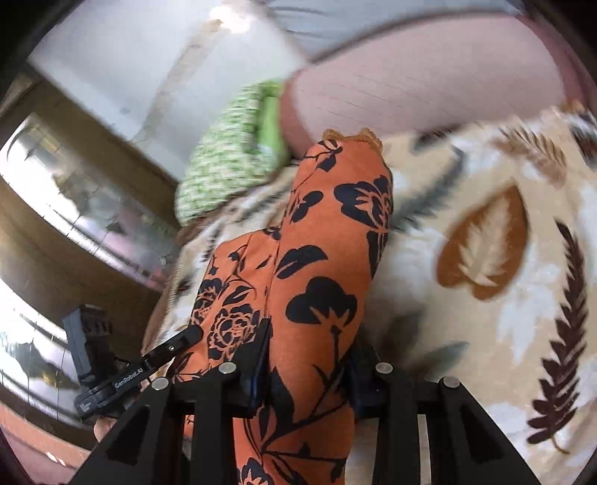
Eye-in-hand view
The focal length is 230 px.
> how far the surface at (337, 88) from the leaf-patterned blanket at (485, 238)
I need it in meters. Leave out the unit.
0.410
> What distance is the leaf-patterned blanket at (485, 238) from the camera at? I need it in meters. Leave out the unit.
0.197
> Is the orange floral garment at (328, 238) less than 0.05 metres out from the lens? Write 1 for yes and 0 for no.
0
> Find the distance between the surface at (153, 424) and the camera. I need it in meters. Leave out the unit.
0.045
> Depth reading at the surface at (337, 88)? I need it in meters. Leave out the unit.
0.382
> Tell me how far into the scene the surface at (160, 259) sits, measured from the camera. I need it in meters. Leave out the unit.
1.061
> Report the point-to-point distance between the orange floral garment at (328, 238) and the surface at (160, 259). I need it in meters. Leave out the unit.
1.223
